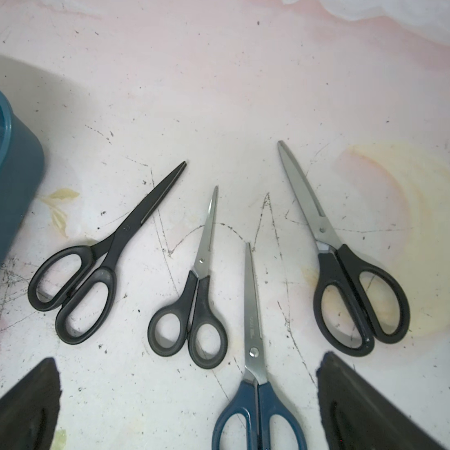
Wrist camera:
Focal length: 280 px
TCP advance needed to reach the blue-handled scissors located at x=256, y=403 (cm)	6.3
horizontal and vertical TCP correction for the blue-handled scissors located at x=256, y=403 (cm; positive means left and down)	[-5.2, 12.3]
